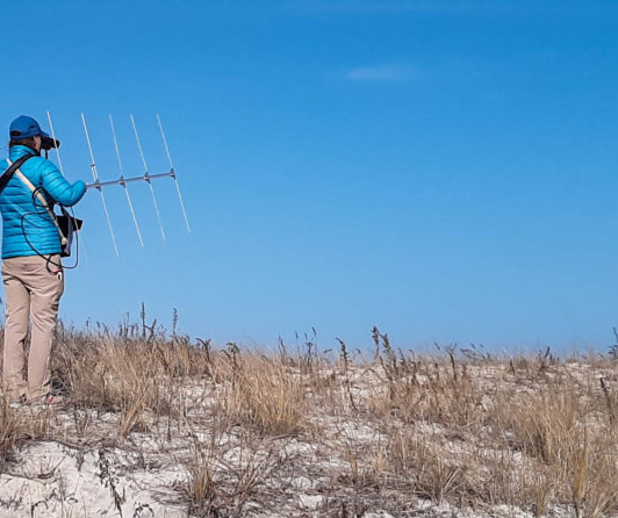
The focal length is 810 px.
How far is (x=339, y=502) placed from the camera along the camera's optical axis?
5.47 meters

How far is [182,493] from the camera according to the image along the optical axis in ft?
17.2

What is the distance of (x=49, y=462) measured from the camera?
5.45m

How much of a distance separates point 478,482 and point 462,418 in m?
1.80

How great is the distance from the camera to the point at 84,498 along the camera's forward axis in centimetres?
517

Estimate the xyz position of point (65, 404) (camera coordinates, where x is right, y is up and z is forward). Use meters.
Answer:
(-2.11, -1.27, 6.91)

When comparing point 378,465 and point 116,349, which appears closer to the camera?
point 378,465

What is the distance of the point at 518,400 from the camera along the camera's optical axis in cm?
806

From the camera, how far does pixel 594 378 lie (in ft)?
34.0

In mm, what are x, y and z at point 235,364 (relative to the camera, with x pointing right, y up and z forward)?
(-719, -1027, 7855)

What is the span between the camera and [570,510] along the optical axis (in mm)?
5716

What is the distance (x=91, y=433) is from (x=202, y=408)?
4.32 feet

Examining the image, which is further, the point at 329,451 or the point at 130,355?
the point at 130,355

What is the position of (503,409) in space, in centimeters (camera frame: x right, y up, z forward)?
(182, -141, 766)

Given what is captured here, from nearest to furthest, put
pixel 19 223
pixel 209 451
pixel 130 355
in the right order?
pixel 209 451
pixel 19 223
pixel 130 355

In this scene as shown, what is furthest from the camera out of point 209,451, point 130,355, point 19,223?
point 130,355

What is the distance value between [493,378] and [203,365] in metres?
3.47

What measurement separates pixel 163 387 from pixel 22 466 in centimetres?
227

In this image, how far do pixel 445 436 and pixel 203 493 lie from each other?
274 centimetres

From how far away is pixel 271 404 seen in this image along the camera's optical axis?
6757mm

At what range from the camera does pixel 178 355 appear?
885 cm

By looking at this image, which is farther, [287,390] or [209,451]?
[287,390]

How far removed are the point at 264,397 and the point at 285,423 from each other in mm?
301
